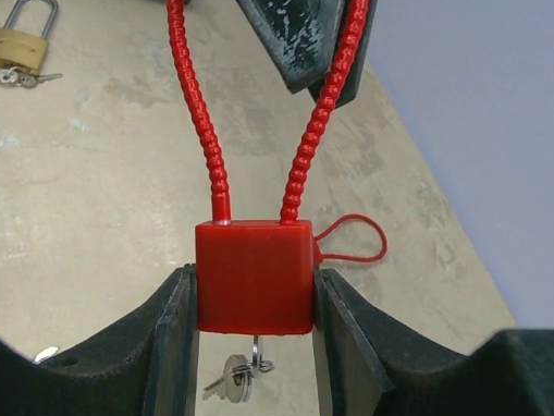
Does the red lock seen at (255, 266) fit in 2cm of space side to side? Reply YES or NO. NO.
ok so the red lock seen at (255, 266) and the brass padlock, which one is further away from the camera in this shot The brass padlock.
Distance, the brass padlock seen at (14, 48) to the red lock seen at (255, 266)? 49.5cm.
